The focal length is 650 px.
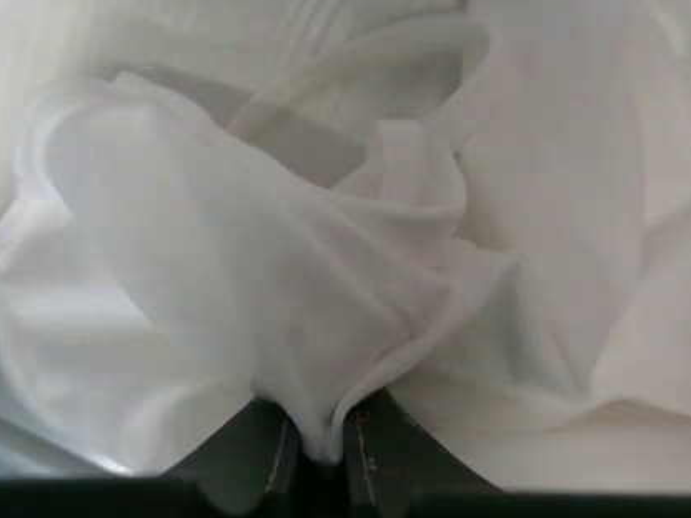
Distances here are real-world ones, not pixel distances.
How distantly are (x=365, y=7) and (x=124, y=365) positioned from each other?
11.7 centimetres

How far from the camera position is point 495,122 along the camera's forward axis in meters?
0.16

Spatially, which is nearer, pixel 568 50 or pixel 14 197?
pixel 568 50

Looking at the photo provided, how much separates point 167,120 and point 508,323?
10.1cm

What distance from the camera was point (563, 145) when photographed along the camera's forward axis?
0.16 m

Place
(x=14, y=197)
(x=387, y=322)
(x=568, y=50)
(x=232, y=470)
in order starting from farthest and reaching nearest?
1. (x=14, y=197)
2. (x=568, y=50)
3. (x=387, y=322)
4. (x=232, y=470)

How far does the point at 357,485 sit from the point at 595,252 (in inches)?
4.52

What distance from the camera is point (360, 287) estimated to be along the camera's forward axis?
13.5cm

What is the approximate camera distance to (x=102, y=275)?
0.18 m

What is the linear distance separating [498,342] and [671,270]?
0.05 m

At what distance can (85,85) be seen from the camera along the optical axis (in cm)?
16.8

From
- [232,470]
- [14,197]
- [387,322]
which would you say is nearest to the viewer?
[232,470]

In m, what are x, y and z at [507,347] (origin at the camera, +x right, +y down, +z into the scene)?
(0.042, 0.023, 0.167)

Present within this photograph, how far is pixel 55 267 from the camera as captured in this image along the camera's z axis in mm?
183

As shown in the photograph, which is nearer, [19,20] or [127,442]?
[19,20]

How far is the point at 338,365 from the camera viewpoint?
12.5 centimetres

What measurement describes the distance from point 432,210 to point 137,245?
0.249 ft

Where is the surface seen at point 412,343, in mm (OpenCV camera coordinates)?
(14, 18, 137)

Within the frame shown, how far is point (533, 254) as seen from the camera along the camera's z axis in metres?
0.17

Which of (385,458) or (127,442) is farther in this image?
(127,442)

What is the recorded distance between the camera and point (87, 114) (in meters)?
0.17

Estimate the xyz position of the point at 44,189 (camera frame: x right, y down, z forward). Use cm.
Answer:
(-8.2, -1.9, 17.6)

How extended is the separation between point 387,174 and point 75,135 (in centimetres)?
8.2
